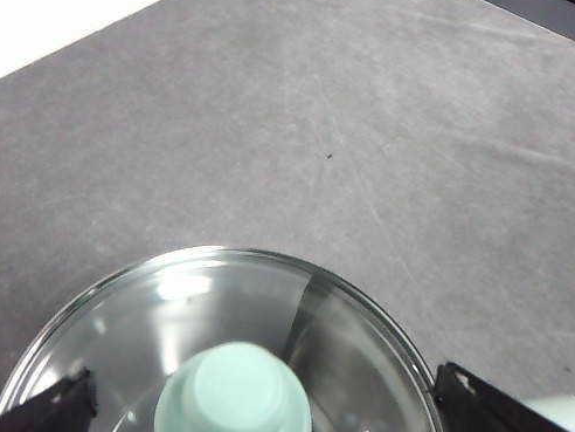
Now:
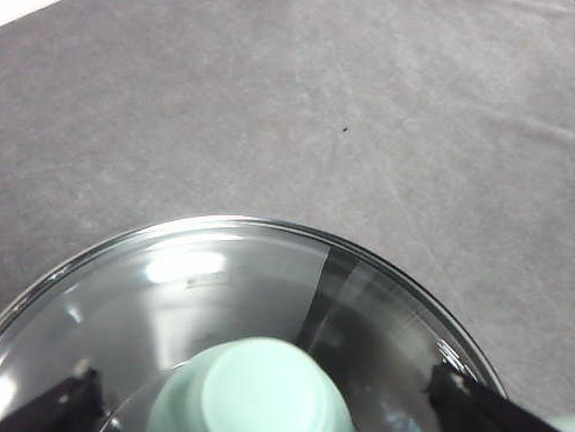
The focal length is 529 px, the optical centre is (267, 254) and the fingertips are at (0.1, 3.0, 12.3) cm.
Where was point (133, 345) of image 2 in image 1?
[144, 352]
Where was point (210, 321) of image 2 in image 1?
[207, 332]
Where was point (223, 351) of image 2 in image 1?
[210, 352]
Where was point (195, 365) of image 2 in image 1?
[190, 364]
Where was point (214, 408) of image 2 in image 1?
[202, 392]
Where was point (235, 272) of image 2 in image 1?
[227, 292]
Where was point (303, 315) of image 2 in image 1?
[287, 327]
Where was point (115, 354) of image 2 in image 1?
[130, 359]
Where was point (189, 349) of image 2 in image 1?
[190, 354]
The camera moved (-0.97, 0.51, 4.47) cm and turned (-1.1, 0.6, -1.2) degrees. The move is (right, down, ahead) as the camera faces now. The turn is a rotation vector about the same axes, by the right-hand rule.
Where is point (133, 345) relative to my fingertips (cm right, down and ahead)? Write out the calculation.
In image 1: (144, 352)
Lens distortion: small
Without the rotation = (144, 352) rotated by (1.1, -0.6, 1.2) degrees = (137, 339)
Shift in y = 339 - 345 = -6 px, too small to triangulate
Estimated depth: about 17.2 cm
Right of the camera = (x - centre x) * depth / focal length = (133 - 267) * 17.2 / 529 = -4.4 cm
Down from the camera = (y - centre y) * depth / focal length = (345 - 254) * 17.2 / 529 = 3.0 cm
From the fingertips = (right, down, depth) - fingertips = (-4.4, 3.0, 17.2) - (0.1, 3.0, 12.3) = (-4.5, 0.0, 4.9) cm
Between the fingers? no
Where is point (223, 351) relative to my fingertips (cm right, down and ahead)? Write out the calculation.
In image 1: (210, 352)
Lens distortion: small
Without the rotation = (210, 352) rotated by (1.1, -0.6, 1.2) degrees = (203, 340)
Shift in x = 203 - 223 = -20 px
Pixels from centre = 203 - 267 = -64 px
Depth = (focal length * move right - pixels from centre * move ahead) / shift = (529 * (-0.97) - (-64) * 4.47) / (-20) = (-513.13 - (-286.08)) / (-20) = -227.05 / (-20) = 11.4 cm
Right of the camera = (x - centre x) * depth / focal length = (223 - 267) * 11.4 / 529 = -0.9 cm
Down from the camera = (y - centre y) * depth / focal length = (351 - 254) * 11.4 / 529 = 2.1 cm
From the fingertips = (right, down, depth) - fingertips = (-0.9, 2.1, 11.4) - (0.1, 3.0, 12.3) = (-1.0, -0.9, -0.9) cm
Between the fingers? maybe
